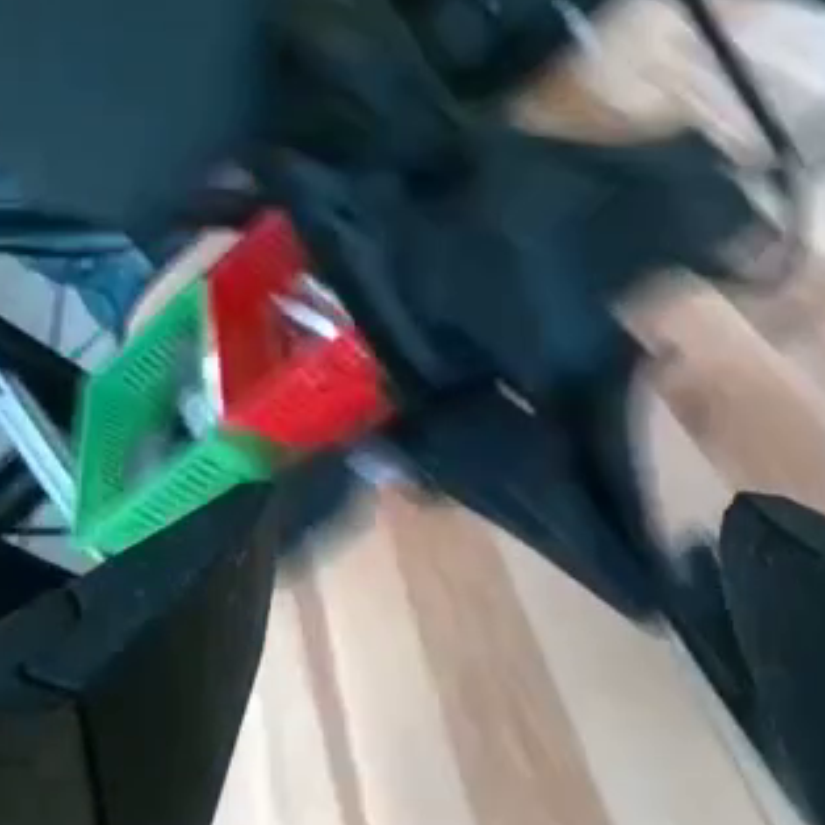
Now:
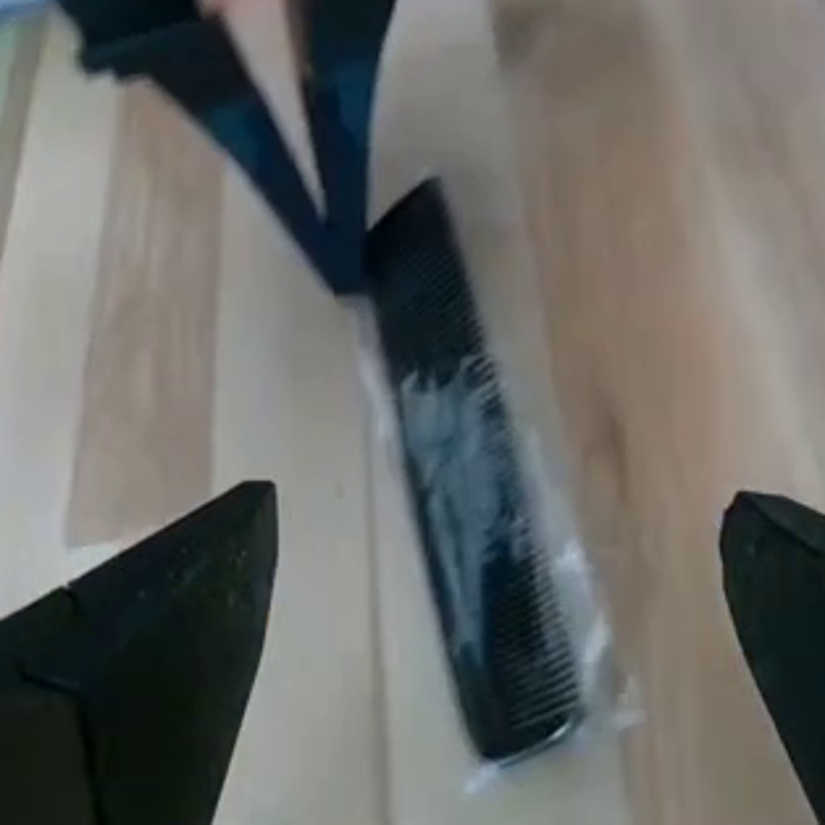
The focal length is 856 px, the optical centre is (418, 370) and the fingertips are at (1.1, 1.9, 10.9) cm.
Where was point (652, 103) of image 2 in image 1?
out of view
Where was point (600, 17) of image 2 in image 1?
[755, 393]
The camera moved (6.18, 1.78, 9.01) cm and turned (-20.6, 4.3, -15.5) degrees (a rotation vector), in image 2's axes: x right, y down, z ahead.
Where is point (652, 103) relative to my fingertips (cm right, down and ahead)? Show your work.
Same point in image 1: out of view, so can't triangulate
Depth ~ 20.0 cm
Right of the camera = (x - centre x) * depth / focal length = (652 - 418) * 20.0 / 856 = 5.5 cm
Down from the camera = (y - centre y) * depth / focal length = (103 - 370) * 20.0 / 856 = -6.2 cm
From the fingertips = (right, down, depth) - fingertips = (5.5, -6.2, 20.0) - (1.1, 1.9, 10.9) = (4.4, -8.1, 9.1) cm
Between the fingers? no
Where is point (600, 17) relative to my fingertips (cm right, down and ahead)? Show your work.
Same point in image 1: (755, 393)
Lens distortion: small
Without the rotation = (755, 393) rotated by (20.6, -4.3, 15.5) degrees = (717, 167)
Disparity in y = 167 - 17 = 150 px
Pixels from centre = 167 - 370 = -203 px
Depth = (focal length * move down - pixels from centre * move ahead) / disparity = (856 * 1.78 - (-203) * 9.01) / 150 = (1523.68 - (-1829.03)) / 150 = 3352.71 / 150 = 22.4 cm
Right of the camera = (x - centre x) * depth / focal length = (600 - 418) * 22.4 / 856 = 4.8 cm
Down from the camera = (y - centre y) * depth / focal length = (17 - 370) * 22.4 / 856 = -9.2 cm
From the fingertips = (right, down, depth) - fingertips = (4.8, -9.2, 22.4) - (1.1, 1.9, 10.9) = (3.7, -11.1, 11.5) cm
Between the fingers? no
